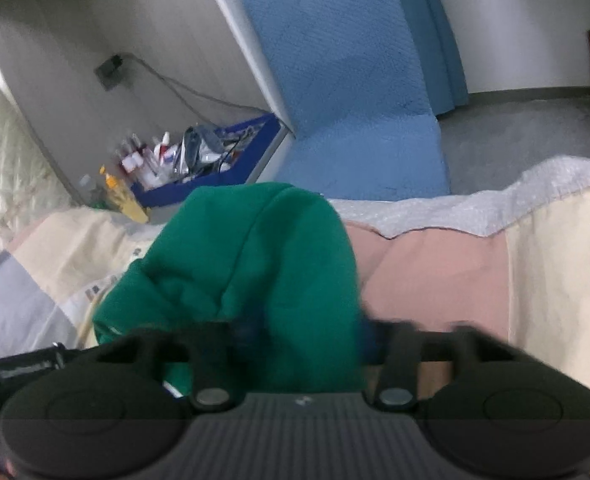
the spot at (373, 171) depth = 617 millimeters
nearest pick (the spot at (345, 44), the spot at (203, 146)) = the spot at (345, 44)
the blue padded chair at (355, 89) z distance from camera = 757 millimeters
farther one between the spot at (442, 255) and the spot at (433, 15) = the spot at (433, 15)
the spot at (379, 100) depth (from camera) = 757 millimeters
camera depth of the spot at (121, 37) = 737 millimeters
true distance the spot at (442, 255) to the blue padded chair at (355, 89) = 696 millimeters
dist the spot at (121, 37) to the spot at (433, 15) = 1390 millimeters
